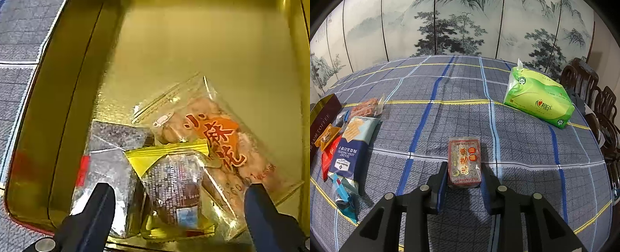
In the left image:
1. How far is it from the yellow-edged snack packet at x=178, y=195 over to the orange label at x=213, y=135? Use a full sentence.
A straight line from the yellow-edged snack packet at x=178, y=195 to the orange label at x=213, y=135 would be 4.0 centimetres long.
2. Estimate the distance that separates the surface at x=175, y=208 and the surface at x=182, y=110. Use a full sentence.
The surface at x=182, y=110 lies at a distance from the surface at x=175, y=208 of about 5.8 centimetres.
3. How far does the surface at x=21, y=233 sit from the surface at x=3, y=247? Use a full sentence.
The actual distance between the surface at x=3, y=247 and the surface at x=21, y=233 is close to 2.1 centimetres.
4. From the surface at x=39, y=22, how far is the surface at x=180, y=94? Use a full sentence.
Measured in 3D, the distance from the surface at x=39, y=22 to the surface at x=180, y=94 is 17.1 centimetres.
